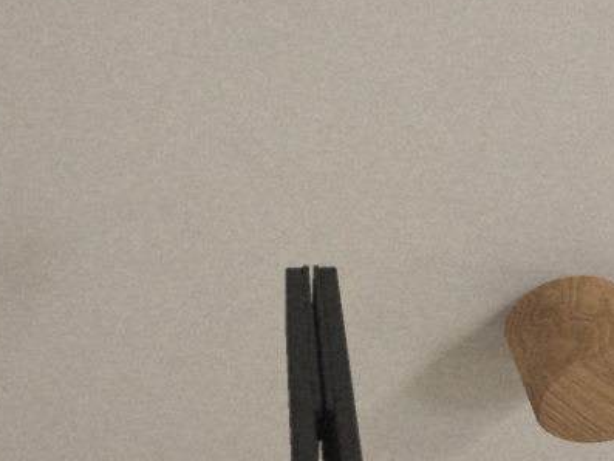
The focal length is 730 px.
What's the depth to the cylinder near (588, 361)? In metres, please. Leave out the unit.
0.268
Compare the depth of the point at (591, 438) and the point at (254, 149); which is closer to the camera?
point at (254, 149)
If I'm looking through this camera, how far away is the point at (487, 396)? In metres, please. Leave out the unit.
0.344
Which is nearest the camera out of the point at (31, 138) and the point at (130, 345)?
point at (31, 138)
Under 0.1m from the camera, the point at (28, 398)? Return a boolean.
false
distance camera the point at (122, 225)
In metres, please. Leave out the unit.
0.272
